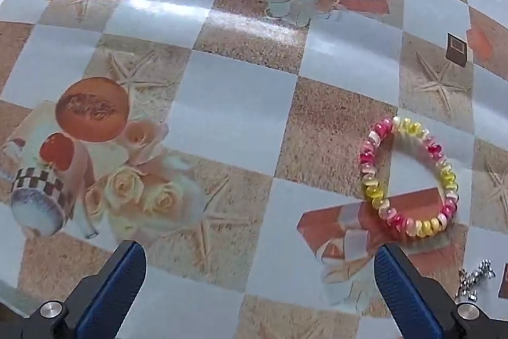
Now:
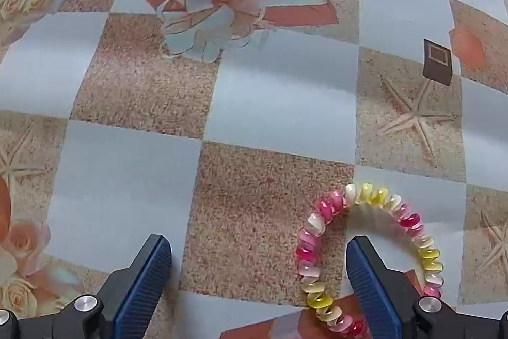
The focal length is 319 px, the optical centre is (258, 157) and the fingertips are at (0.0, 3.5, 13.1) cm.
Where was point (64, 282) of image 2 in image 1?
[176, 168]
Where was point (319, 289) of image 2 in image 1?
[375, 183]
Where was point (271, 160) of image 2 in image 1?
[344, 95]
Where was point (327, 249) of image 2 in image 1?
[379, 160]
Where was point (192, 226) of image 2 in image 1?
[287, 131]
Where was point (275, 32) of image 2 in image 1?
[347, 13]
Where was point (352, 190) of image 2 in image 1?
[397, 121]
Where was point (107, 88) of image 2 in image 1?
[225, 31]
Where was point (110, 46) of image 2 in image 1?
[225, 4]
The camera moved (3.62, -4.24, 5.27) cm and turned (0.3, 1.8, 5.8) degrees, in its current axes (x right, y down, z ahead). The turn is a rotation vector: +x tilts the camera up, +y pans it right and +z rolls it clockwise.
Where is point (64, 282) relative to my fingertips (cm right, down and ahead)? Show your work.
In image 1: (176, 168)
Lens distortion: too large to triangulate
Estimated depth ≈ 11.3 cm
Right of the camera ≈ -8.5 cm
Down from the camera ≈ 5.5 cm
Offset = (right, down, depth) - fingertips = (-8.5, 5.5, 11.3) - (0.0, 3.5, 13.1) = (-8.5, 2.0, -1.8) cm
Would closing now pinch that exact spot? no
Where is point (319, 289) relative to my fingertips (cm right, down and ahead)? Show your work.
In image 1: (375, 183)
Lens distortion: large, but it mostly cancels out here
Corrected for the turn = (375, 183) rotated by (-0.3, -1.8, -5.8) degrees = (366, 173)
Disparity in y = 173 - 289 = -116 px
Pixels from centre = 173 - 157 = 16 px
Depth = (focal length * move down - pixels from centre * move ahead) / disparity = (319 * (-4.24) - 16 * 5.27) / (-116) = (-1352.56 - 84.32) / (-116) = -1436.88 / (-116) = 12.4 cm
Right of the camera ≈ 2.5 cm
Down from the camera ≈ 5.5 cm
Offset = (right, down, depth) - fingertips = (2.5, 5.5, 12.4) - (0.0, 3.5, 13.1) = (2.5, 2.0, -0.7) cm
Would closing now pinch that exact spot? maybe
